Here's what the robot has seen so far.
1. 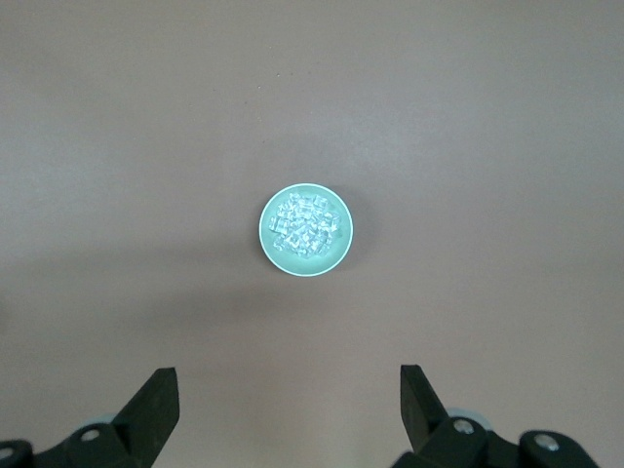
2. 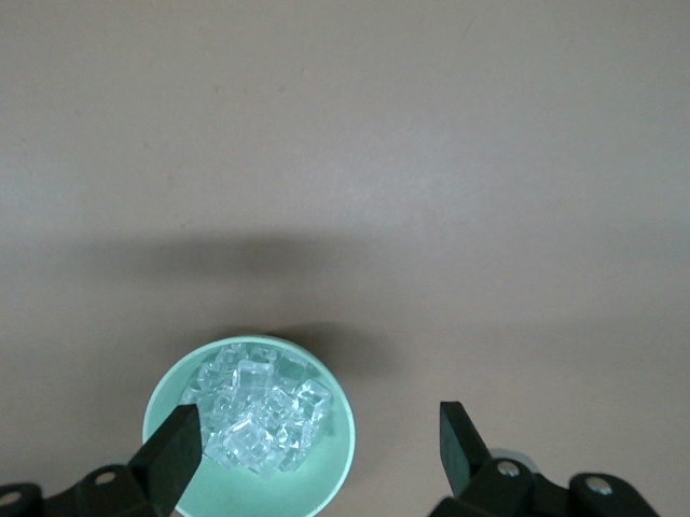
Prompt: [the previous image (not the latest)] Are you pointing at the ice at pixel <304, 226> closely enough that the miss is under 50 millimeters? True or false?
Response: True.

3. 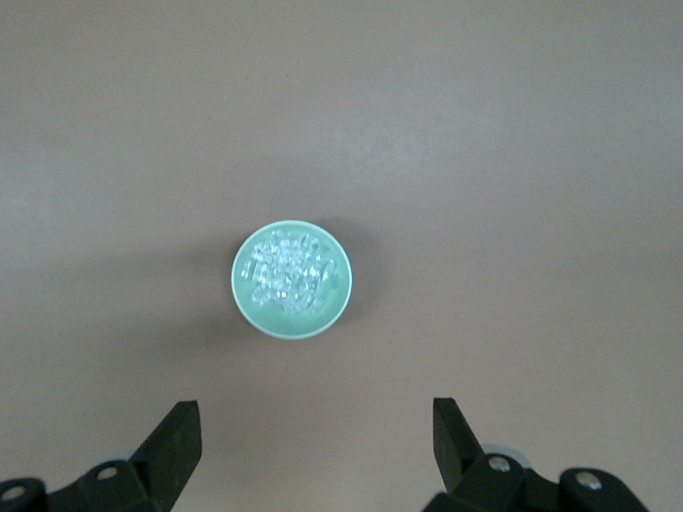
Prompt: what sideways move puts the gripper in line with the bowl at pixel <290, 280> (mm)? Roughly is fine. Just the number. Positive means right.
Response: -49

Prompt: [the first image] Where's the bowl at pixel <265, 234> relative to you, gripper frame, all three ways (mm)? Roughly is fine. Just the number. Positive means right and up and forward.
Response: (-57, 15, 402)

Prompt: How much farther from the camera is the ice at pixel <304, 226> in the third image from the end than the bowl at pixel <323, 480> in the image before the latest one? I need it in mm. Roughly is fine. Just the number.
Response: 290

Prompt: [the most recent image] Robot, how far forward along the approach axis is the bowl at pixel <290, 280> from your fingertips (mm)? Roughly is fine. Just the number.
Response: 330

